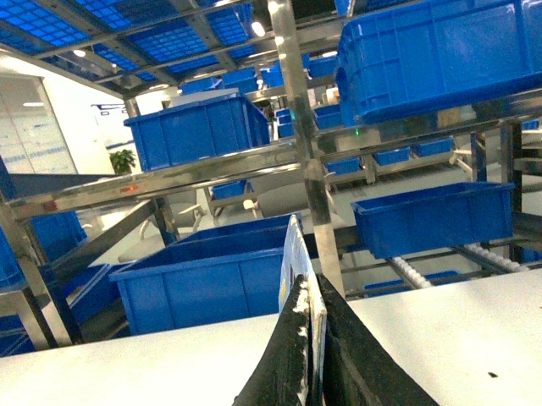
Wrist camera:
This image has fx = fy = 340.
Question: Along the viewing direction, how far away is the spot at pixel (57, 336)? Roughly is fine. Don't use digits.
Answer: thirty-one inches

Question: Along the viewing direction, how far away is the spot at pixel (462, 339)? Roughly is fine. Don't use digits.
Answer: twenty-two inches

Question: Along the viewing direction, how far away is the spot at pixel (489, 363)? Roughly is fine. Don't use digits.
Answer: twenty inches

Question: Along the viewing direction, how far away is the spot at pixel (486, 238)? Roughly is fine. Don't use digits.
Answer: forty-three inches

Question: Along the viewing direction, how far away is the spot at pixel (305, 326)? Roughly is fine. Don't use digits.
Answer: three inches

Question: Along the viewing direction, how far away is the spot at pixel (85, 72)? Roughly is fine. Don't use digits.
Answer: forty-one inches

Question: How far off is the spot at pixel (252, 38) from whoever took this picture? Roughly is fine. Don't use digits.
Answer: forty-three inches

